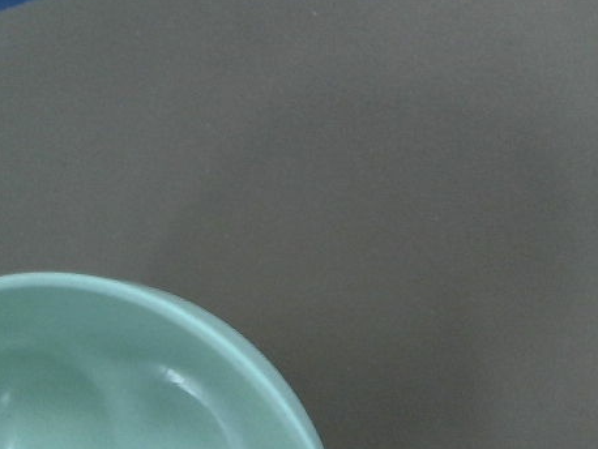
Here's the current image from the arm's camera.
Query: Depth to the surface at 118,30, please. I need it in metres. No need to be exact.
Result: 0.21 metres
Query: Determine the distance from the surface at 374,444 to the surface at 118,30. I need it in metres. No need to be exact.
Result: 0.17 metres
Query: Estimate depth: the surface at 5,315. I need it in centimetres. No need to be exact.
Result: 18 centimetres
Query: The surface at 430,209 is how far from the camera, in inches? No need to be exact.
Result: 8 inches
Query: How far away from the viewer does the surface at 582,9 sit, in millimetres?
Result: 186 millimetres
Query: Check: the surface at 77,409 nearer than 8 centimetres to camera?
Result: no
